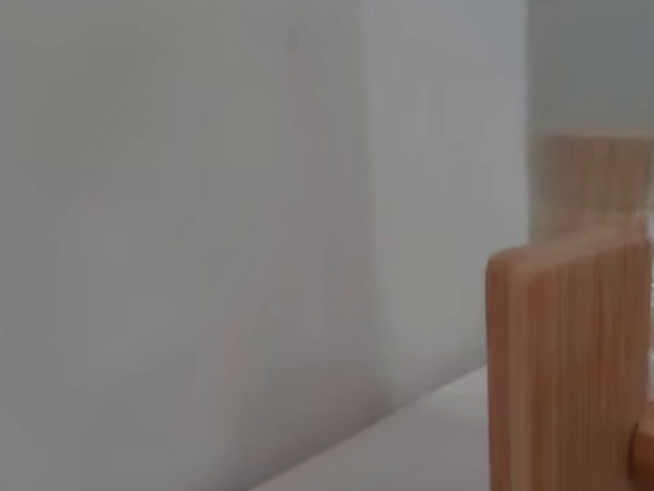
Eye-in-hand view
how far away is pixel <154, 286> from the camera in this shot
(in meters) approx. 0.388 m
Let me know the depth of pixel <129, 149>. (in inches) approx. 14.6 in
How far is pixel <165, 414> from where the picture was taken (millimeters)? approx. 401 mm
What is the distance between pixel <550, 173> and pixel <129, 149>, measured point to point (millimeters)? approx. 157 mm
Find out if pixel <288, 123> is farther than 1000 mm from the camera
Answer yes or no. no
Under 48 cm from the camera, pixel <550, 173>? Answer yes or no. yes
